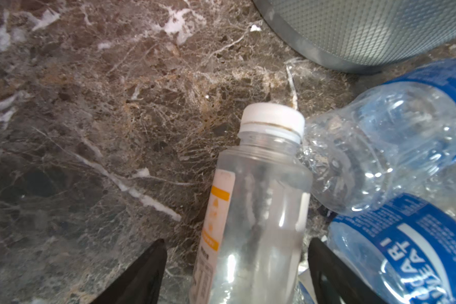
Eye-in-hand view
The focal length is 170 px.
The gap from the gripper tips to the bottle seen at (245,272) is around 14 millimetres.
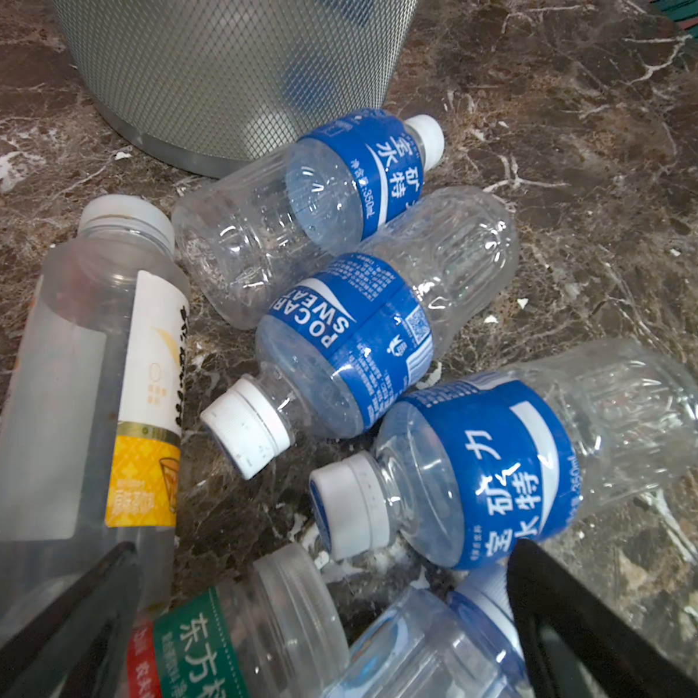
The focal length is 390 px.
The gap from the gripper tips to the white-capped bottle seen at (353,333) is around 72 millimetres.
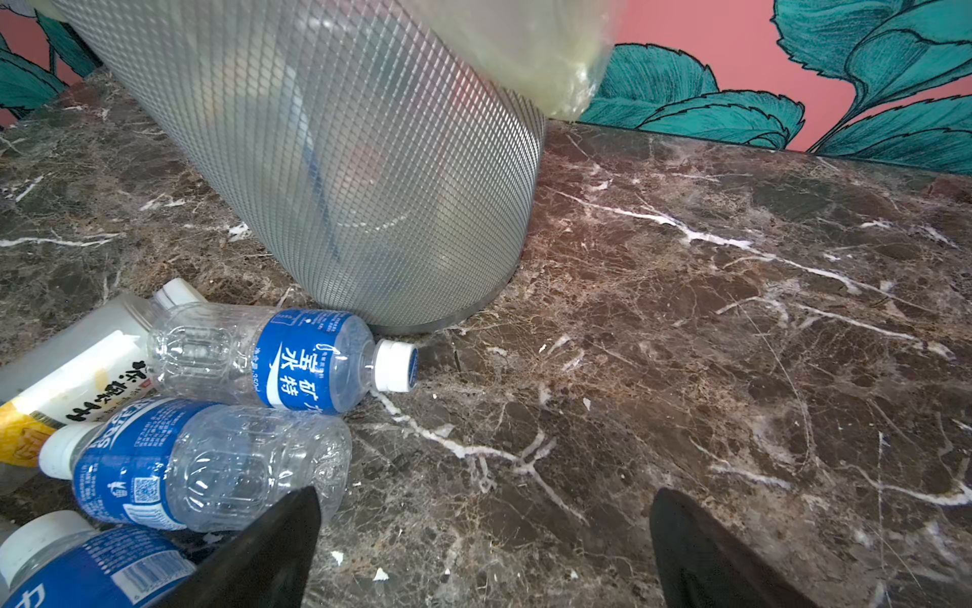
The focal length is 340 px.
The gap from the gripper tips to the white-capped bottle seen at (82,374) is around 270 millimetres.
